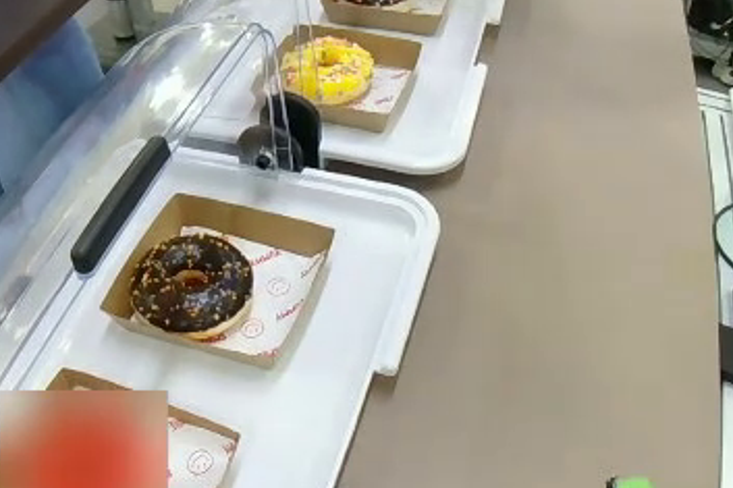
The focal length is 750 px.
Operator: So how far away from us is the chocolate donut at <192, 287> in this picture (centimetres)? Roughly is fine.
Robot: It's roughly 54 cm from the lens.
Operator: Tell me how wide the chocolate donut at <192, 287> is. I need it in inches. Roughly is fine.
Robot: Just about 4 in.
